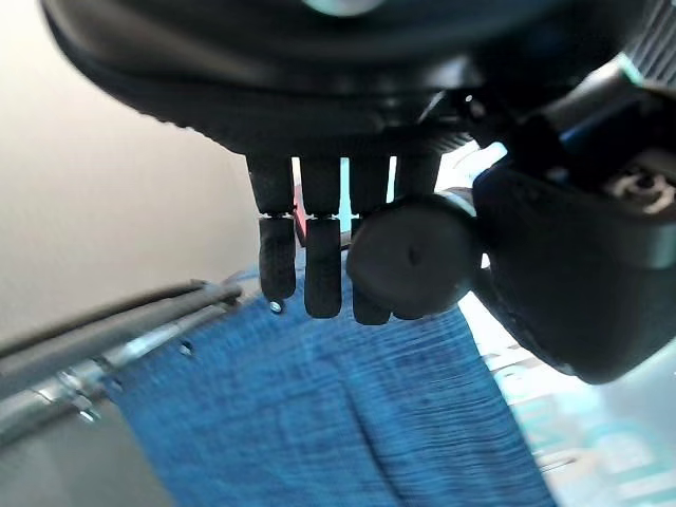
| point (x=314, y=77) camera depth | 4.9 cm |
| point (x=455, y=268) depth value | 7.5 cm |
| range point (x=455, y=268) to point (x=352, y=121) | 4.0 cm |
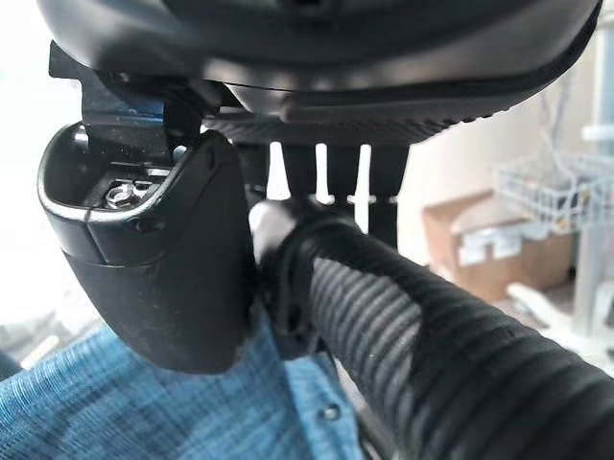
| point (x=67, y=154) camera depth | 6.0 cm |
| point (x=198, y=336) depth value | 7.3 cm |
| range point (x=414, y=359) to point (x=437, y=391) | 0.6 cm |
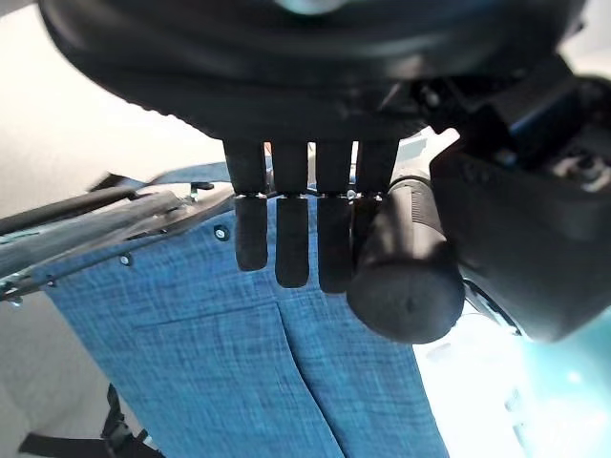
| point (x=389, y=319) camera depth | 7.3 cm |
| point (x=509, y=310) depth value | 6.6 cm |
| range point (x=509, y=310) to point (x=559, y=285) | 1.7 cm |
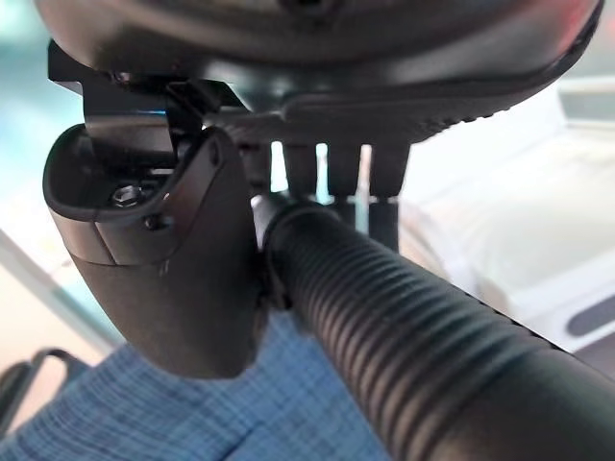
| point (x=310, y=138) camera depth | 8.3 cm |
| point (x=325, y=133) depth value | 7.8 cm |
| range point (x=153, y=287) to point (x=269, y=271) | 3.5 cm |
